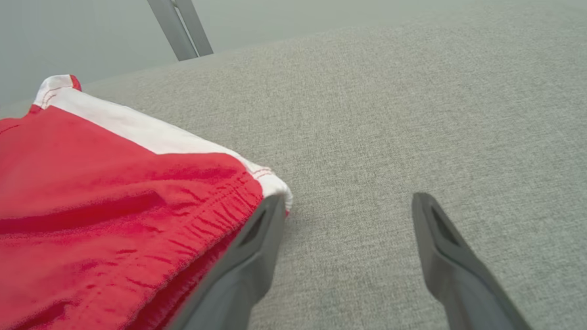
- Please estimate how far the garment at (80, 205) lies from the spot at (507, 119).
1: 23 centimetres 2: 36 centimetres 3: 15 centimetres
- 1: 23 centimetres
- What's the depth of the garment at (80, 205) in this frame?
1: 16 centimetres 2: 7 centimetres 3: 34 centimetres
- 1: 16 centimetres
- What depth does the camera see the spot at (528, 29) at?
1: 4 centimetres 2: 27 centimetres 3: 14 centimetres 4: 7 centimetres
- 2: 27 centimetres
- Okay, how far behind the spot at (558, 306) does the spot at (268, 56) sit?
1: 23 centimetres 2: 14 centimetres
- 1: 23 centimetres
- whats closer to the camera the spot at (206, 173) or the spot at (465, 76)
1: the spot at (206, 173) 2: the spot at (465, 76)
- 1: the spot at (206, 173)
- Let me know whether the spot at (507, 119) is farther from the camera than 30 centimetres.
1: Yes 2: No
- 2: No
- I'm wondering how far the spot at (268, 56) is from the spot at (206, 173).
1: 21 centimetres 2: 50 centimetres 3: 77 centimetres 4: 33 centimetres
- 1: 21 centimetres
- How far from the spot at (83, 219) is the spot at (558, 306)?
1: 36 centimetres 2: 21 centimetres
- 2: 21 centimetres
